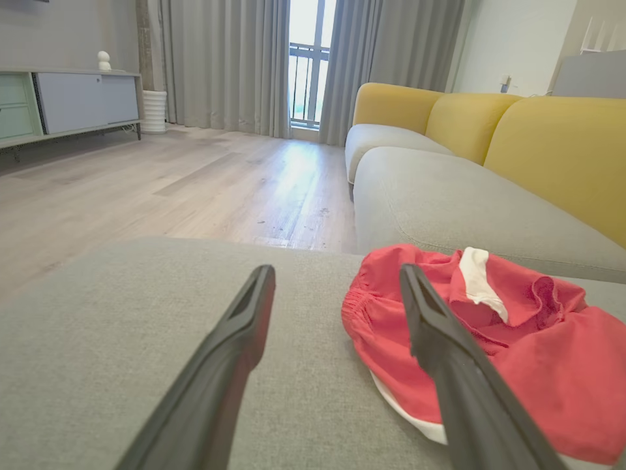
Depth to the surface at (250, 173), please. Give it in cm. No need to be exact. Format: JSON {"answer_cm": 211}
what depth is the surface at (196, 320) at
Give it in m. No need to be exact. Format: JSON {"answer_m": 0.28}
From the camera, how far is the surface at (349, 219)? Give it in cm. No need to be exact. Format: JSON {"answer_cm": 158}
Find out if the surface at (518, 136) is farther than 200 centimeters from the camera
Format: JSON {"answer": false}
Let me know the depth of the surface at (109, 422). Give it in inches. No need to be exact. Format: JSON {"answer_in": 7}
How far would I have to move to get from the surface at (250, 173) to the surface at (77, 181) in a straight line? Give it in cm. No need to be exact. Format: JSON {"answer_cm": 91}
